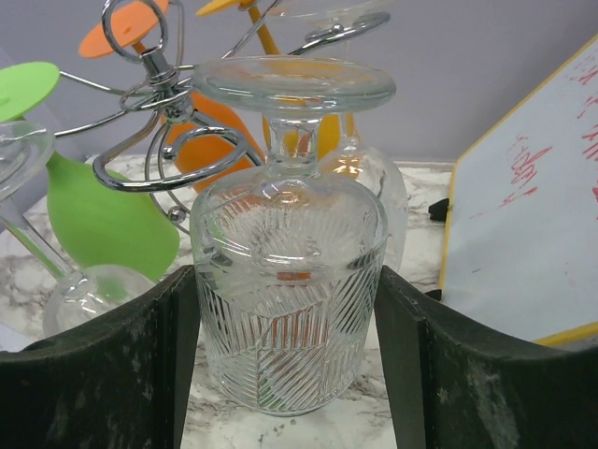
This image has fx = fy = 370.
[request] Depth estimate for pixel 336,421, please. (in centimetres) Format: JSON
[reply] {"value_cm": 36.4}
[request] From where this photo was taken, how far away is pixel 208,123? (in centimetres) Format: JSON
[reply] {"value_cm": 23.5}
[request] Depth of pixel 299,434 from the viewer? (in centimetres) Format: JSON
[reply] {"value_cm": 36.2}
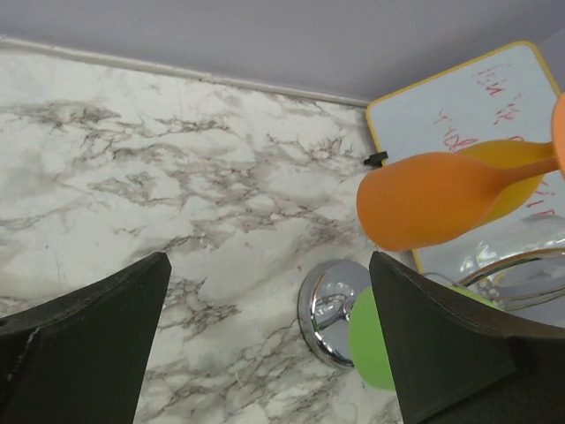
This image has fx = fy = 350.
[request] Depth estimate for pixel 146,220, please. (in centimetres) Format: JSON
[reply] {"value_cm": 39.6}
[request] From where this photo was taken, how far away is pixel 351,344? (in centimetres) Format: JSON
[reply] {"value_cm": 26.2}
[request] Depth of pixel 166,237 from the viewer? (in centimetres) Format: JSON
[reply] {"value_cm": 40.0}
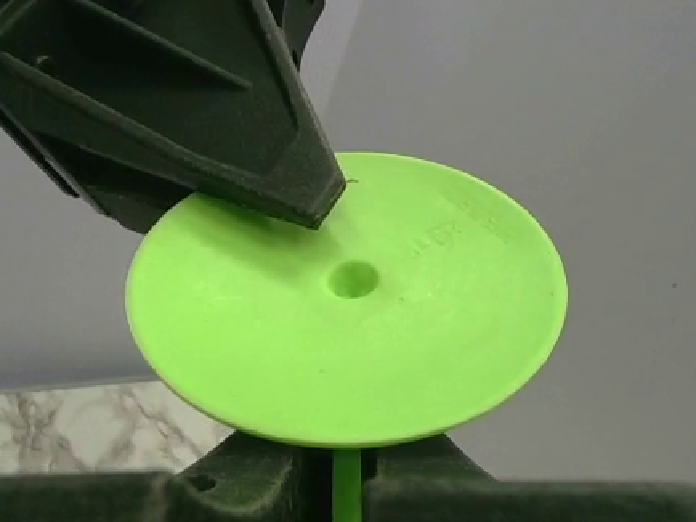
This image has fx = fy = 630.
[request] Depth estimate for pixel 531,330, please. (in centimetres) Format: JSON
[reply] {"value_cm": 9.6}
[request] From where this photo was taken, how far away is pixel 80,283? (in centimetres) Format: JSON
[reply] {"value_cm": 86.6}
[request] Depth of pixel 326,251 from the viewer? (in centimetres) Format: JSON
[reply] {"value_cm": 11.2}
